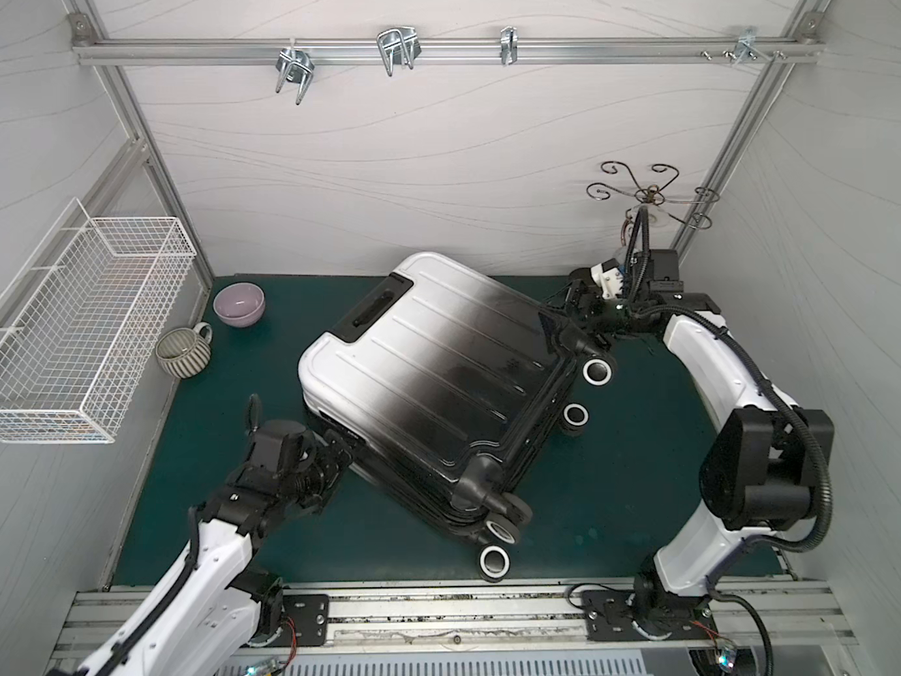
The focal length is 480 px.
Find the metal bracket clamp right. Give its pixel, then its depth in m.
(748, 46), 0.783 m
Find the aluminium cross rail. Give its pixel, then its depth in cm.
(85, 51), 78.4 cm
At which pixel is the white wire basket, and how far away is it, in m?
(60, 352), 0.696 m
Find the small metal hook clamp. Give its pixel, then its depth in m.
(509, 52), 0.796 m
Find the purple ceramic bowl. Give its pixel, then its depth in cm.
(239, 304), 114.2 cm
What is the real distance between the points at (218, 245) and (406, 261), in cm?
50.1
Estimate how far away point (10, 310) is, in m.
0.641
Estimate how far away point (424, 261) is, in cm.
96.2
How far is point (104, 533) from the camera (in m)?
0.850
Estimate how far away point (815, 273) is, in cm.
80.9
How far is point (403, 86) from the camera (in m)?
0.903
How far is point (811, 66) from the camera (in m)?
0.819
